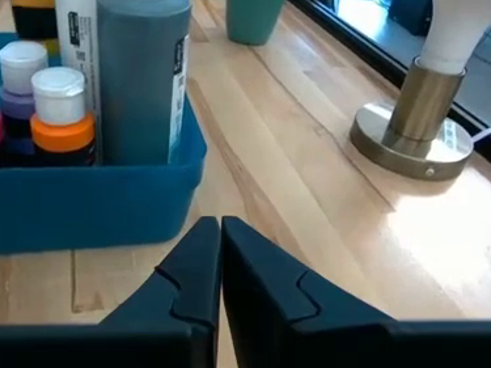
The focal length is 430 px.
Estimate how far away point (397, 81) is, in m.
0.487
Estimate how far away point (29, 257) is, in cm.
25.2
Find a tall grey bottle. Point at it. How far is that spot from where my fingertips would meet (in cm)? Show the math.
Where the fingertips would meet: pixel (228, 240), depth: about 10.9 cm
Tall grey bottle: pixel (142, 11), depth: about 20.3 cm
Ahead = object depth - fingertip depth = 20.3 - 10.9 = 9.4 cm
Right of the fingertips: about -3.2 cm
Down from the fingertips: about -9.3 cm
Straight-line distance = sqrt(ahead^2 + right^2 + down^2) = sqrt(9.4^2 + (-3.2)^2 + (-9.3)^2) = 13.6 cm
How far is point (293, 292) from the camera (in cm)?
6.7
